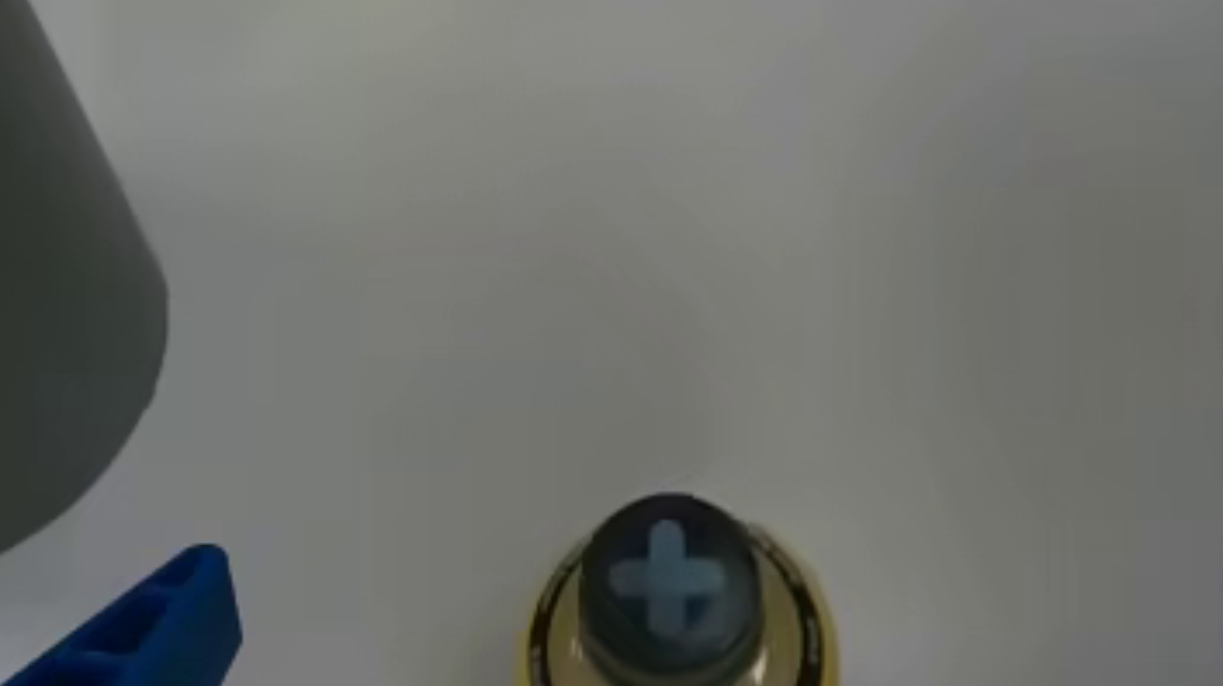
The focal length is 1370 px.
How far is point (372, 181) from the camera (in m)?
0.504
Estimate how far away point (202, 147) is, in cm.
51.2
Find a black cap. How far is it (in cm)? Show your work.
Location: (660, 597)
Edges: (580, 597), (760, 597)
Size in the image = 760 - 580 = 180 px
Real size ≈ 2.9 cm
Depth = focal length * real size / size in the image = 1370 * 2.9 / 180 = 22.1 cm
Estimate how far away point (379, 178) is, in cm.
50.4
